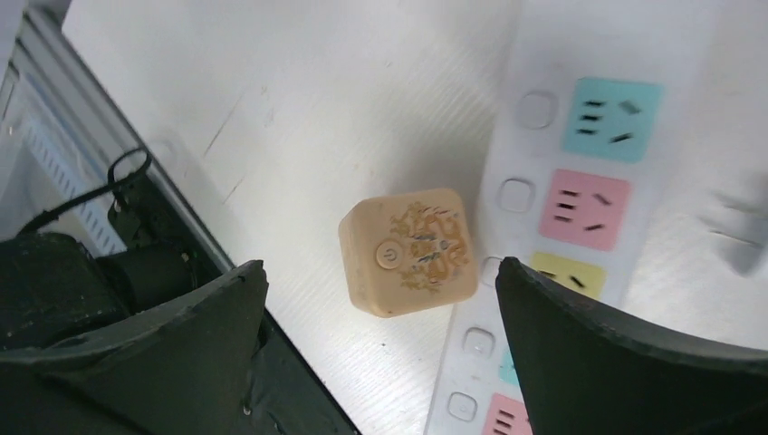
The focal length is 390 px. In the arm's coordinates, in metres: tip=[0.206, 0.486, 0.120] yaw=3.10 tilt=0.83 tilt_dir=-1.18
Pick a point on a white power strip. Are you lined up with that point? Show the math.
White power strip: pixel (609, 54)
Where the gripper would land if lowered straight down: (412, 246)
Offset right in the picture ≈ 0.078 m
Offset up in the picture ≈ 0.084 m
Picture right, in the arm's axes = (cos(yaw), sin(yaw)) = (cos(3.10), sin(3.10)) = (-0.999, 0.042)
Picture up, in the arm's axes = (-sin(yaw), cos(yaw)) = (-0.042, -0.999)
Move = offset right × picture right + offset up × picture up = 0.078 × (-0.999, 0.042) + 0.084 × (-0.042, -0.999) = (-0.081, -0.081) m
Target = tip + move = (0.206, 0.486) + (-0.081, -0.081) = (0.125, 0.405) m
Length of the move = √((-0.081)² + (-0.081)²) = 0.115 m
Lined up (within 0.02 m)? 0.115 ≥ 0.02, so no
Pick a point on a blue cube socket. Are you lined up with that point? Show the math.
Blue cube socket: pixel (614, 106)
Where the gripper would land if lowered straight down: (412, 246)
Offset right in the picture ≈ 0.080 m
Offset up in the picture ≈ 0.062 m
Picture right, in the arm's axes = (cos(yaw), sin(yaw)) = (cos(3.10), sin(3.10)) = (-0.999, 0.042)
Picture up, in the arm's axes = (-sin(yaw), cos(yaw)) = (-0.042, -0.999)
Move = offset right × picture right + offset up × picture up = 0.080 × (-0.999, 0.042) + 0.062 × (-0.042, -0.999) = (-0.083, -0.059) m
Target = tip + move = (0.206, 0.486) + (-0.083, -0.059) = (0.123, 0.427) m
Length of the move = √((-0.083)² + (-0.059)²) = 0.102 m
Lined up (within 0.02 m)? 0.102 ≥ 0.02, so no
